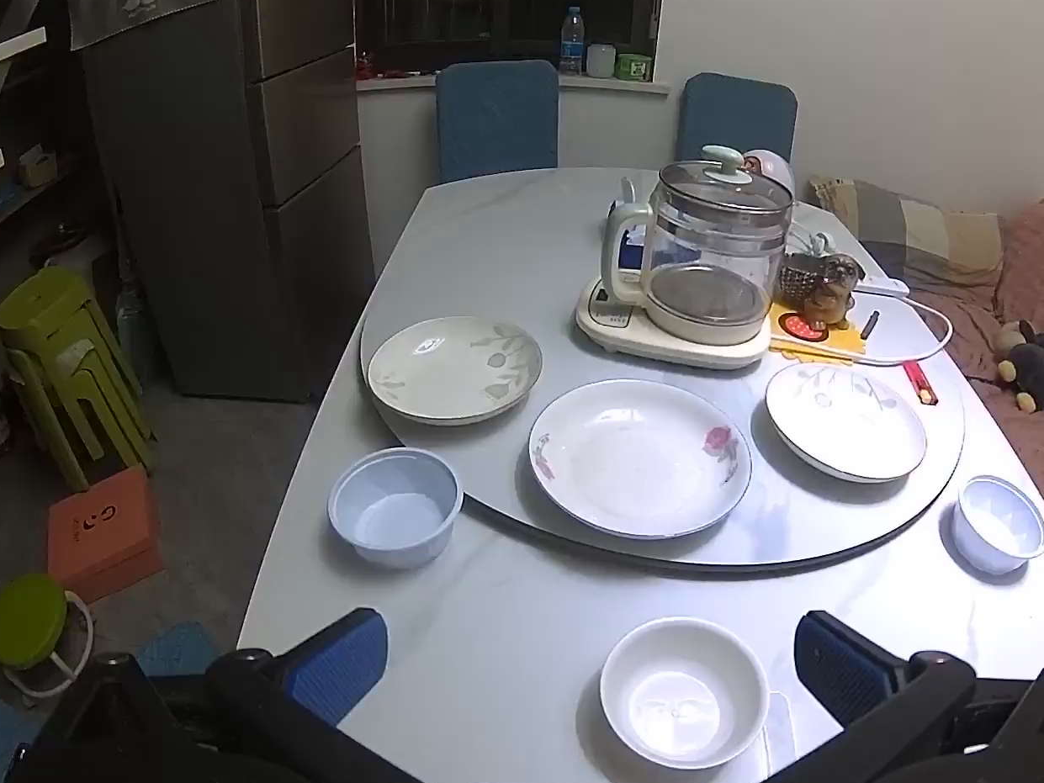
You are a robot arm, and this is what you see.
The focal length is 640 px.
Question: Is the rose-patterned plate at [640, 457] narrower than 10 cm or not? True or false?
Answer: False

Question: The dog figurine stays put; if you carried the blue bowl at [396, 507] there, would you move it right or left across the image?
Answer: right

Question: Toward the dog figurine: does the white bowl at [684, 692] go closer to the camera or farther from the camera?
Answer: farther

Question: The round turntable is the target. Which way does the blue bowl at [396, 507] have to move in the image to reach it, right or left?
Answer: right

Question: The dog figurine is where the rose-patterned plate at [640, 457] has to end up. Which way does it move, left or right?
Answer: right

Question: From the camera's view, to reach the dog figurine, which way must the leaf-patterned plate at [455, 368] travel horizontally?
Answer: right

Question: The grey-flower plate at [846, 421]: which way does the blue bowl at [396, 507] have to move to get there, right or left?
Answer: right

Question: To get to the grey-flower plate at [846, 421], must the white bowl at [684, 692] move right or left in the picture?
Answer: right

